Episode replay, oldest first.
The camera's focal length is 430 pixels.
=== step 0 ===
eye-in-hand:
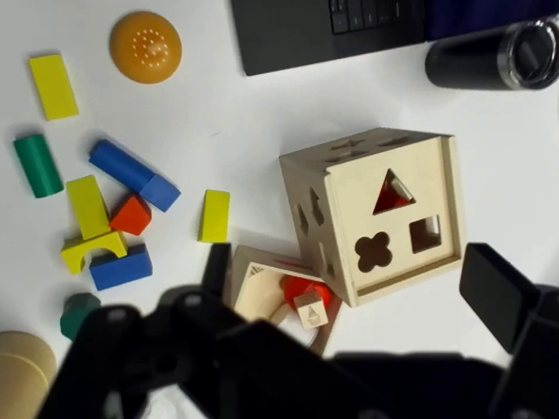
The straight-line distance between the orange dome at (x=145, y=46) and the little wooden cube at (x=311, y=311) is 33.7cm.
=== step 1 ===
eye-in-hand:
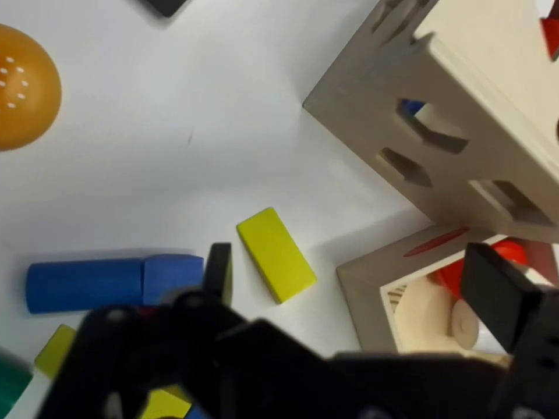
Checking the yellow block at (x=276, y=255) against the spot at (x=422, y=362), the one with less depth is the spot at (x=422, y=362).
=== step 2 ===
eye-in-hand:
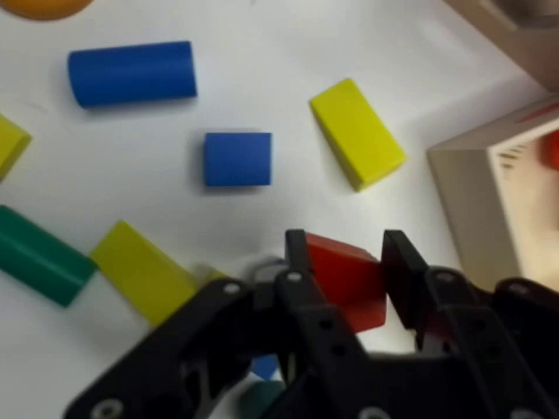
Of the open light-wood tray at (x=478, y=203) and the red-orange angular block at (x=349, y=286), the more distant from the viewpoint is the open light-wood tray.
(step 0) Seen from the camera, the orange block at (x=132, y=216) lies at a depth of 45.0cm.
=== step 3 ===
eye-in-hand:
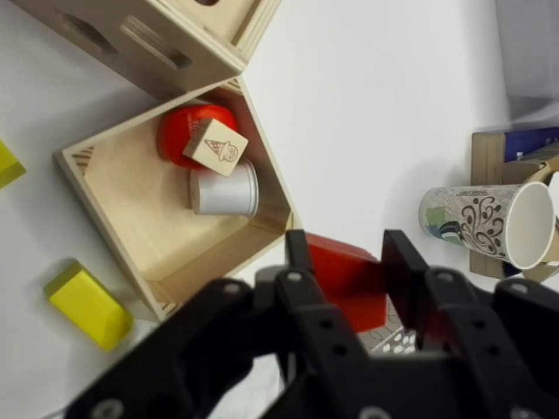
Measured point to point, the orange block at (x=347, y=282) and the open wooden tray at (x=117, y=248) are 17.2cm apart.
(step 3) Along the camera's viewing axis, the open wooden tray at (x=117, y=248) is 27.4cm out.
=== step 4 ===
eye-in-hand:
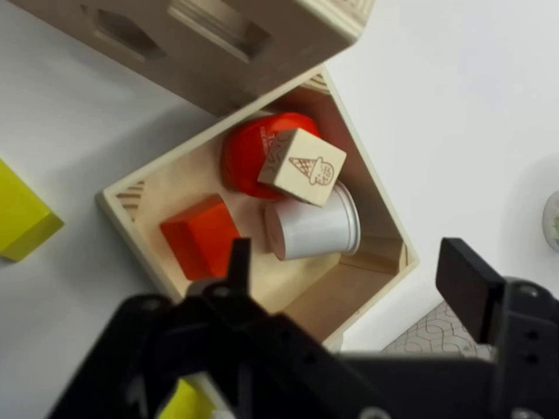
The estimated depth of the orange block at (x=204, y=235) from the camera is 22.9cm.
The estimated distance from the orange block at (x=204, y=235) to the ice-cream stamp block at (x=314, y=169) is 6.9cm.
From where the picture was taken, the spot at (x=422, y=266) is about 35.3cm away.
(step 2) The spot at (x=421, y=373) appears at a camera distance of 9.2cm.
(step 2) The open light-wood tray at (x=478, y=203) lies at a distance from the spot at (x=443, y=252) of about 5.4cm.
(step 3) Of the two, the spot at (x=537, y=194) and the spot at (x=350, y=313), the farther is the spot at (x=537, y=194).
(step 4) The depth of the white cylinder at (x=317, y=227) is 25.1cm.
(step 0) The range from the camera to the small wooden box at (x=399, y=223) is 44.8cm.
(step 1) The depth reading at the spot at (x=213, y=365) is 9.9cm.
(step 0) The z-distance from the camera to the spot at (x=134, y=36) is 41.5cm.
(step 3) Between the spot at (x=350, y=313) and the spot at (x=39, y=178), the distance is 24.2cm.
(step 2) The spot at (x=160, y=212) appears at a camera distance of 24.5cm.
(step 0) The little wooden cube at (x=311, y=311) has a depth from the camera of 49.9cm.
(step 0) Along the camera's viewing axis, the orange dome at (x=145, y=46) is 41.9cm out.
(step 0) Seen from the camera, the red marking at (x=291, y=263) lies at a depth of 52.3cm.
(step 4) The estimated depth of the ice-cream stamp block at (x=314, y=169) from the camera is 22.7cm.
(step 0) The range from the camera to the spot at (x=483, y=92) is 58.5cm.
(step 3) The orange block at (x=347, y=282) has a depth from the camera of 16.3cm.
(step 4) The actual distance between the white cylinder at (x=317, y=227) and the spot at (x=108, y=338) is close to 16.6cm.
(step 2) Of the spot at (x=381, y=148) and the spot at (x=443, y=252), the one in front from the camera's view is the spot at (x=381, y=148).
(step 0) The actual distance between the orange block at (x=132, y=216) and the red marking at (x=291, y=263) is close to 19.5cm.
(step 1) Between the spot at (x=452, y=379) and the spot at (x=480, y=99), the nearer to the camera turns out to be the spot at (x=452, y=379).
